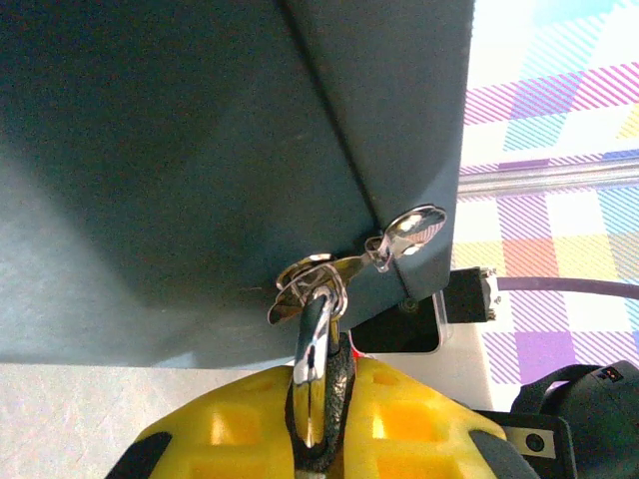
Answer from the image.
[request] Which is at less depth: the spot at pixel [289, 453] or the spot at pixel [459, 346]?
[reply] the spot at pixel [289, 453]
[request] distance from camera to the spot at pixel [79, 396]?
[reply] 5.2 in
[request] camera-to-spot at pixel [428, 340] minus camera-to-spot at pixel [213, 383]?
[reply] -1.9 in
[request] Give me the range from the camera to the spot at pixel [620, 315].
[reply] 25.7 in
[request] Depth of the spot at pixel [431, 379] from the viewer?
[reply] 6.7 in
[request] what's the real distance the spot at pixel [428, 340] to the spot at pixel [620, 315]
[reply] 26.8 in
